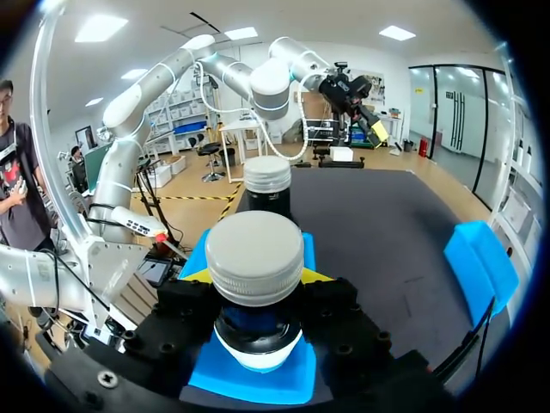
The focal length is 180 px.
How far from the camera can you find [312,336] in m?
0.065

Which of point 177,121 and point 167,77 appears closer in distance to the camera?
point 167,77

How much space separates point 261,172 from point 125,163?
46.6 centimetres

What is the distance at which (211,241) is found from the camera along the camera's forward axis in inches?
3.24

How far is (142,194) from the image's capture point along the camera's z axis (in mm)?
1192

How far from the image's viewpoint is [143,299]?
385 millimetres

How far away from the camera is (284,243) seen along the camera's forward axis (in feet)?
0.267

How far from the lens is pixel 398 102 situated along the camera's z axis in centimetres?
324.3

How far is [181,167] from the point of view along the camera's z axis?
9.743ft

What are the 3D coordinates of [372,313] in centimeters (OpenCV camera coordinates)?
(15.9, 16.7, 19.6)

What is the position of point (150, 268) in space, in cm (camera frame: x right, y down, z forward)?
(-59.6, 34.9, 76.7)

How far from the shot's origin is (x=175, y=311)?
69 mm

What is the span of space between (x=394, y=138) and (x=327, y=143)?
7.240 feet

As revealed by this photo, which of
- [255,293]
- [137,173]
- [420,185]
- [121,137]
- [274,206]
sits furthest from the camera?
[137,173]

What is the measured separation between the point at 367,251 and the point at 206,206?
182.7 cm

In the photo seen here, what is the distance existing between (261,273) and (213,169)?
110.04 inches

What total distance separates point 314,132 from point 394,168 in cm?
171.4

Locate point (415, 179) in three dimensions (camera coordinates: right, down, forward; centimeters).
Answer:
(59.9, -8.7, 53.6)

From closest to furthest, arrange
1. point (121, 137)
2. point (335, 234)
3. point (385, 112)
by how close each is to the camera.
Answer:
1. point (335, 234)
2. point (121, 137)
3. point (385, 112)

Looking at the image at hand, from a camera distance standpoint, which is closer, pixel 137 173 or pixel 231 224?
pixel 231 224

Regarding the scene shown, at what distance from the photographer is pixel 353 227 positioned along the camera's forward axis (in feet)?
1.202

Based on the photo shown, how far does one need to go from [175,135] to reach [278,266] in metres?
4.724
